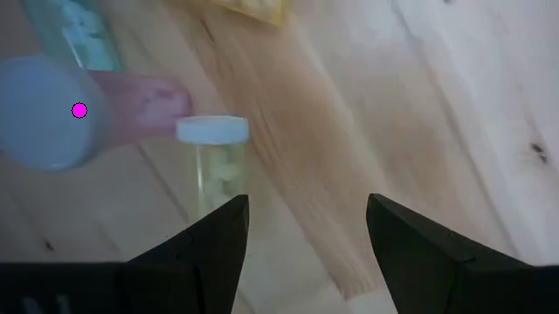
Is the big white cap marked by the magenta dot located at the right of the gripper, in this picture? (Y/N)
N.
